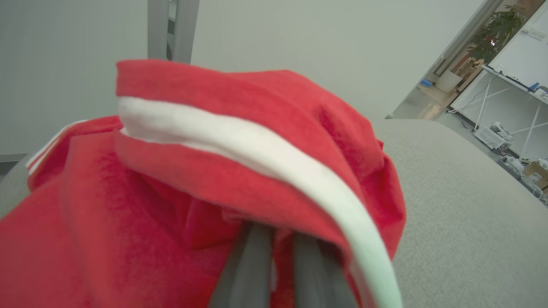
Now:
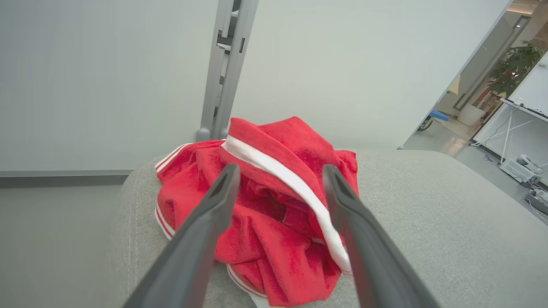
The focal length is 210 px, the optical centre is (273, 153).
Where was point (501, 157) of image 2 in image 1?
[476, 124]
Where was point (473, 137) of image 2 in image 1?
[451, 104]
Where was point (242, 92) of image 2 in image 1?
[203, 43]
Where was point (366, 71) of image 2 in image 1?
[363, 21]
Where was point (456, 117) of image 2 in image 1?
[434, 83]
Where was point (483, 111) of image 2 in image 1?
[460, 78]
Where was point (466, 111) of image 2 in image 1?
[444, 77]
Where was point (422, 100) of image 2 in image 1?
[419, 62]
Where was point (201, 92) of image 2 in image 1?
[142, 42]
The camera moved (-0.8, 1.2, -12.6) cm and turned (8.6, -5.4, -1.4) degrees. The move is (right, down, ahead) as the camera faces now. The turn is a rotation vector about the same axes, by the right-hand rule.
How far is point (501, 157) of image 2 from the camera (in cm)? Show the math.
In image 1: (476, 124)
Lens distortion: too large to triangulate
Depth ~ 259.4 cm
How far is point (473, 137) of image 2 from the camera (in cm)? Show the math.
In image 1: (451, 104)
Lens distortion: too large to triangulate
Depth ~ 296.3 cm
